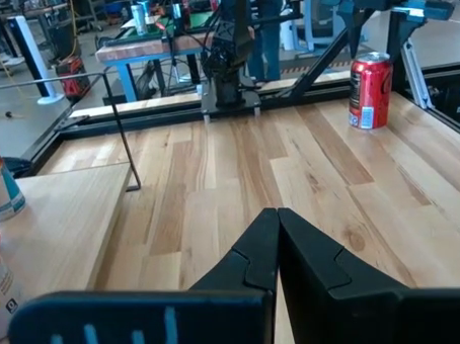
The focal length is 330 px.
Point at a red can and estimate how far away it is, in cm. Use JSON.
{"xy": [371, 79], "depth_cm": 52.6}
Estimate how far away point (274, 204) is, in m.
0.43
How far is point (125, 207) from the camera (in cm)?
46.8
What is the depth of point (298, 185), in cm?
46.7
